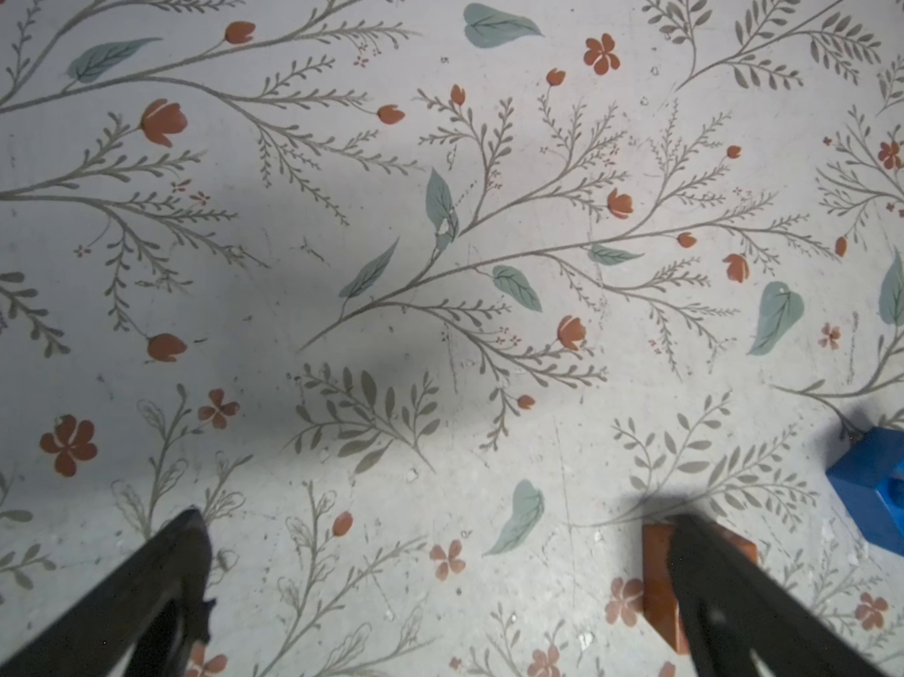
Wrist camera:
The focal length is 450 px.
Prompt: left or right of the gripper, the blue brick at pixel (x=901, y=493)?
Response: Right.

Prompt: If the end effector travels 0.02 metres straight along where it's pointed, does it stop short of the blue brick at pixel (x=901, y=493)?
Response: Yes.

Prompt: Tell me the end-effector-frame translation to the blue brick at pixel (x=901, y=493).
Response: Right by 0.162 metres, then down by 0.048 metres, then forward by 0.049 metres.

